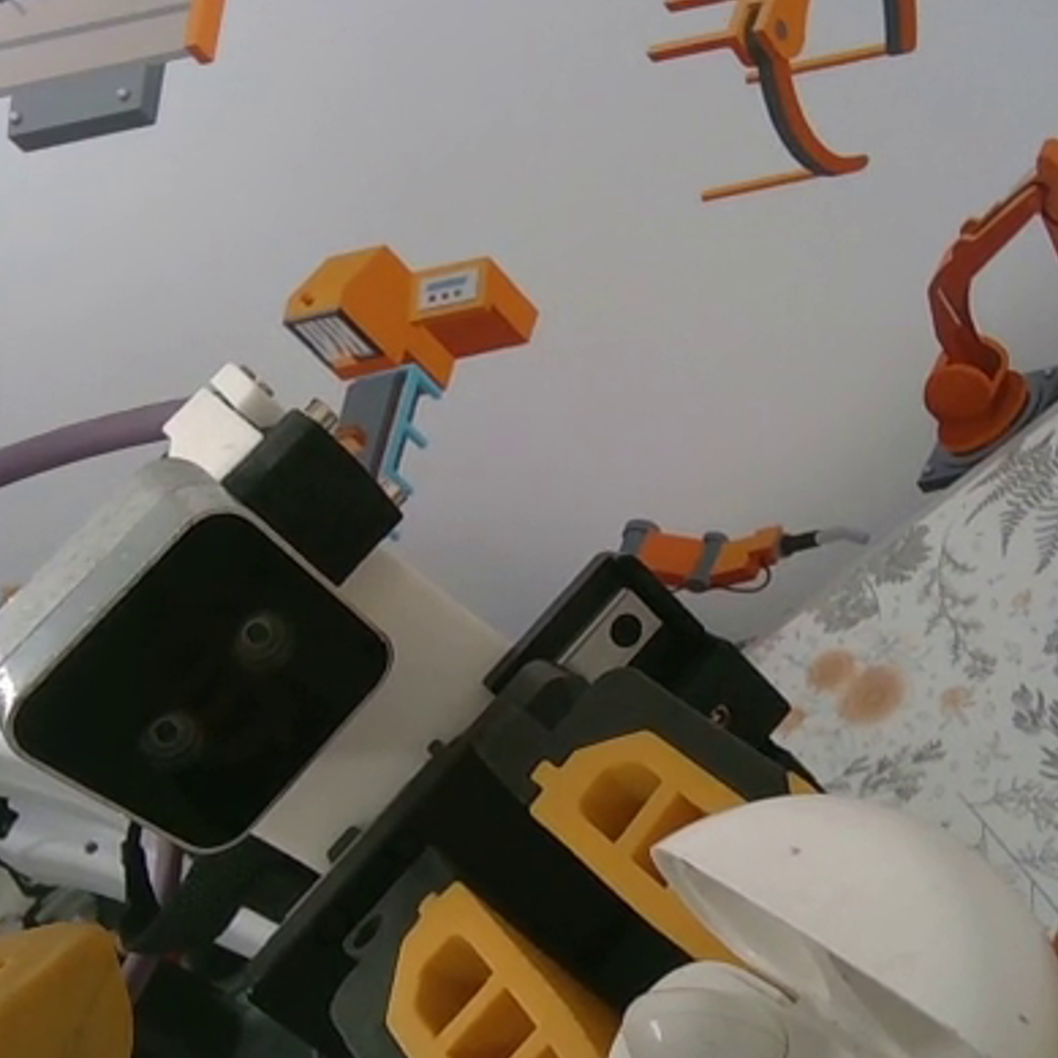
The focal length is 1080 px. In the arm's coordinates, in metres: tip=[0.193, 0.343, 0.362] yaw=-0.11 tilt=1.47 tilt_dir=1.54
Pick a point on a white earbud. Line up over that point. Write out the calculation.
White earbud: pixel (703, 1048)
Spot straight below the gripper: (656, 1032)
Error right in the image ≈ 0.004 m
Error up in the image ≈ -0.003 m
Image right, in the arm's axes = (cos(yaw), sin(yaw)) = (cos(-0.11), sin(-0.11)) = (0.994, -0.110)
Image up, in the arm's axes = (-sin(yaw), cos(yaw)) = (0.110, 0.994)
Move = error right × image right + error up × image up = 0.004 × (0.994, -0.110) + (-0.003) × (0.110, 0.994) = (0.004, -0.003) m
Target = tip + move = (0.193, 0.343) + (0.004, -0.003) = (0.197, 0.340) m
Distance to move = √(0.004² + (-0.003)²) = 0.005 m
Lined up before moving (within 0.02 m)? 0.005 < 0.02, so yes
